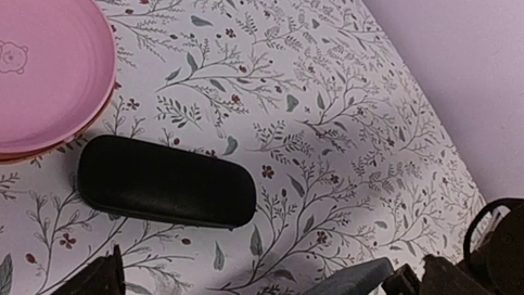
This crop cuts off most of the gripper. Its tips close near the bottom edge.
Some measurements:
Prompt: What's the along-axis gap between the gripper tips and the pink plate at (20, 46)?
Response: 205 mm

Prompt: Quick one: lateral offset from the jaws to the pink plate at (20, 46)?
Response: left 222 mm

